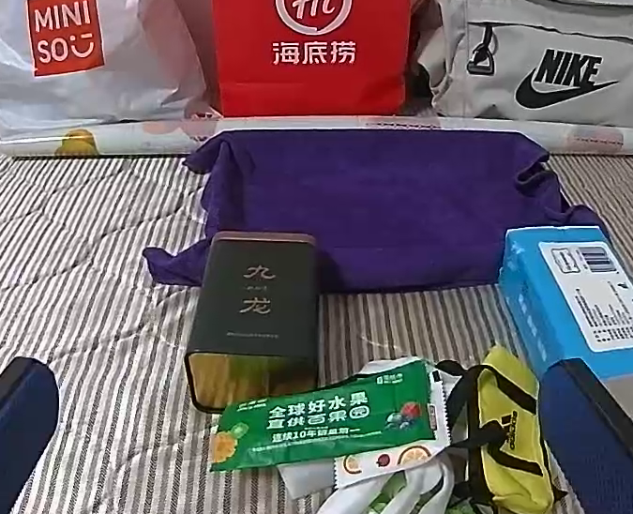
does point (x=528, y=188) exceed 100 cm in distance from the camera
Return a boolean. false
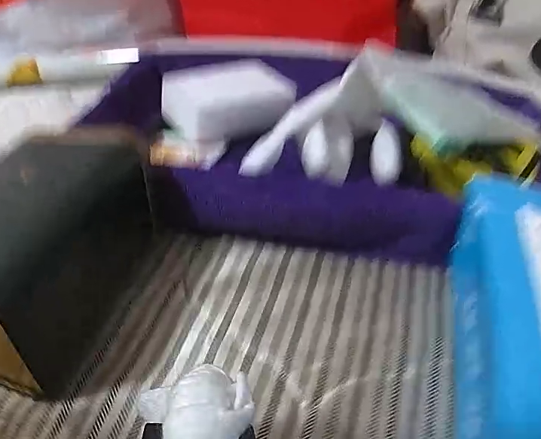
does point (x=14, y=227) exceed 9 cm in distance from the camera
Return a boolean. true
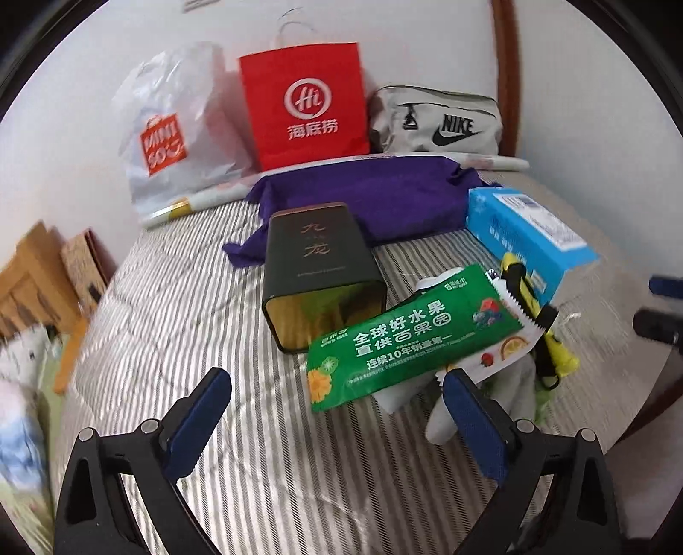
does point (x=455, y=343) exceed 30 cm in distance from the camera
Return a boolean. false
